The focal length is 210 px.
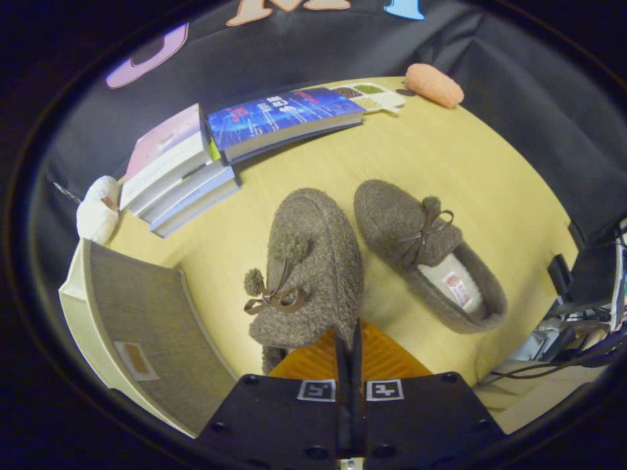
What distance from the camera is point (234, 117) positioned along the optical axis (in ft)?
1.042

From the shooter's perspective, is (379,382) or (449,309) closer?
(379,382)

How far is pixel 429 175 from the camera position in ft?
0.966

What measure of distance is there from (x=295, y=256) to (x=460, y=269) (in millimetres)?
169

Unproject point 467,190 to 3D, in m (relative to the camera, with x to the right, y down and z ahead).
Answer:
(0.244, -0.087, 0.275)

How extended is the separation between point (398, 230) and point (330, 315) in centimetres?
12.1

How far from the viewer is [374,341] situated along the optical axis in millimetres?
105

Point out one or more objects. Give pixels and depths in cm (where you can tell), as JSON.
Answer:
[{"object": "blue-covered book", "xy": [285, 117], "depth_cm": 31.0}, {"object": "beige fabric storage box", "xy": [144, 327]}, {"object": "pale yellow wooden table", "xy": [452, 163], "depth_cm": 30.3}, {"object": "brown bow", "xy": [300, 300]}]

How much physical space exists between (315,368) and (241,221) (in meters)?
0.255

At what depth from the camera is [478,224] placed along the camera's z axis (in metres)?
0.249

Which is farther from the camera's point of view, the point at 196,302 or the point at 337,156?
the point at 337,156

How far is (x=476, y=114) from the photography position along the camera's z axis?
563 millimetres

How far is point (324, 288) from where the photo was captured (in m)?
0.132

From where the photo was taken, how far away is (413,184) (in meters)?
0.290

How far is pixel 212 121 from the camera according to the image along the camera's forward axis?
317 millimetres

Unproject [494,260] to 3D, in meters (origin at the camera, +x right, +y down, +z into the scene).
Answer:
(0.255, 0.039, 0.223)

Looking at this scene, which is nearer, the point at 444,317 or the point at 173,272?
the point at 444,317

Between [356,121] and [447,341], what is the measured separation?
439 millimetres
